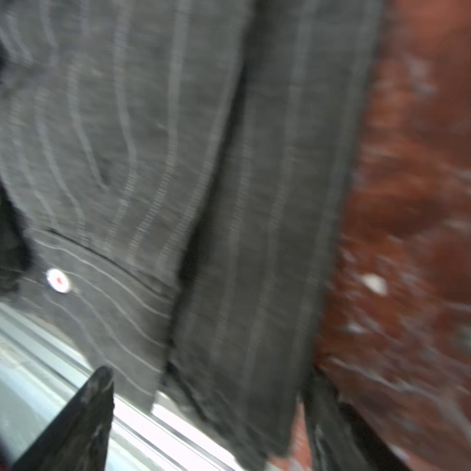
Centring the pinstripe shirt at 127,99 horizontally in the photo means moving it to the right.
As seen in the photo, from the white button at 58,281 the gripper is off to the right.
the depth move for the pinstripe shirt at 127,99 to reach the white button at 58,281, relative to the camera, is farther
